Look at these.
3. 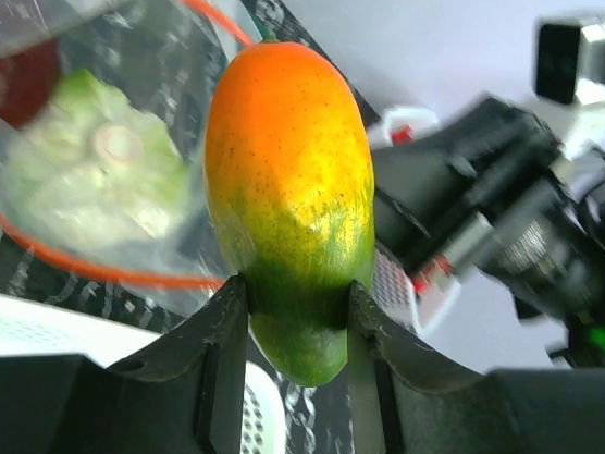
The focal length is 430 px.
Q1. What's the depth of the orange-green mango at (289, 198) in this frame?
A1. 0.115 m

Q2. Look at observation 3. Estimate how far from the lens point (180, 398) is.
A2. 0.063 m

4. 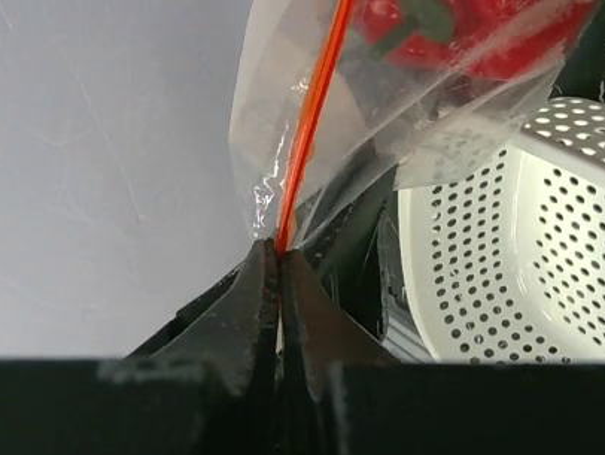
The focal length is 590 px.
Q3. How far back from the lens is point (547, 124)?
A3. 0.283 m

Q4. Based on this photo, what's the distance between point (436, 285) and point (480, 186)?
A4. 0.079 m

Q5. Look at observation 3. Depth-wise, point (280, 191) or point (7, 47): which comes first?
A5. point (280, 191)

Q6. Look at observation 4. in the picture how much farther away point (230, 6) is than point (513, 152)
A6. 0.167 m

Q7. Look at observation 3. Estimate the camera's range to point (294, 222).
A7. 0.116 m

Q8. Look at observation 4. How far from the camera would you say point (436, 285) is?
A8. 0.423 m

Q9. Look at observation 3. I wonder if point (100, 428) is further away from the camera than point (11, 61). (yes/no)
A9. no

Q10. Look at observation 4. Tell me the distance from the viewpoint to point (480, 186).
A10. 0.389 m

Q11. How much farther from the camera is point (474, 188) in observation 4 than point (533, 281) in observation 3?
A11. 0.146 m

